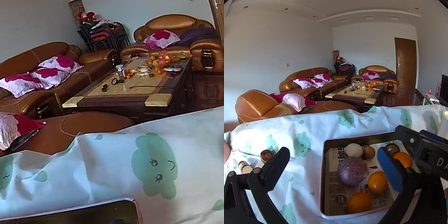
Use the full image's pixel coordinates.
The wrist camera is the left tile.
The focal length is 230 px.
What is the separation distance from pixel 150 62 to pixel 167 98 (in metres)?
0.795

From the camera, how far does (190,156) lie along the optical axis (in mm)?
210

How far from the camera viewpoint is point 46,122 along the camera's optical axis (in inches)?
61.09

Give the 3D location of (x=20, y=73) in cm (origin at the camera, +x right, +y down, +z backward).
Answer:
(-108.9, -51.5, -264.3)

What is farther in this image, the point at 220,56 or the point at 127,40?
the point at 127,40

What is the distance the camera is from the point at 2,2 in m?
2.822

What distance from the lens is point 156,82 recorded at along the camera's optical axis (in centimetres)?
164.9

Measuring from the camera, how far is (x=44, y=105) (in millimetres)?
2096

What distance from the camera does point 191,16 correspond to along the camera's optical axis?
3636 millimetres

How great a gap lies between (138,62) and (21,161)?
7.293 feet

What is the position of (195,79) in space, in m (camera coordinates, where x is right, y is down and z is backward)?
(1.203, -0.493, -3.071)

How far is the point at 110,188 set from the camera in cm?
20.2

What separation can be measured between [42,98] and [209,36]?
255.4 centimetres

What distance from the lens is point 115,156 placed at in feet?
0.721

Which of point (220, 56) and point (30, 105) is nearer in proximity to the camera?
point (30, 105)

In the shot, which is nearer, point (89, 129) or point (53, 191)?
point (53, 191)

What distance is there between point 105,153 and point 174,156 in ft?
0.229
